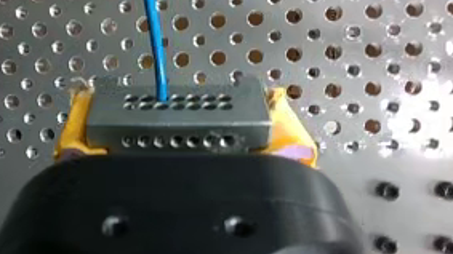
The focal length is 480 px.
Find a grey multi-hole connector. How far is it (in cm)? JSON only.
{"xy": [212, 119], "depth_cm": 11.2}
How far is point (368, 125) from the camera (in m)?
0.26
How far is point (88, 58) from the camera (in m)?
0.27
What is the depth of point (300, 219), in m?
0.07
